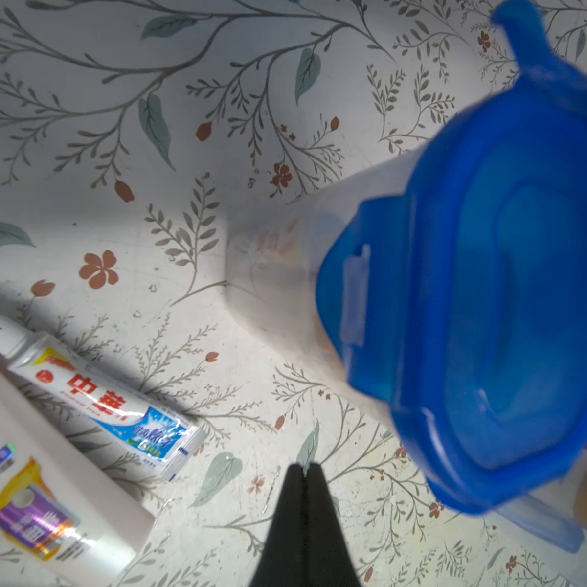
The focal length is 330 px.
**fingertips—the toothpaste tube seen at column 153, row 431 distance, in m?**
0.102

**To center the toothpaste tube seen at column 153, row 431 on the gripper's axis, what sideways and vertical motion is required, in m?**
0.073 left; 0.044 down

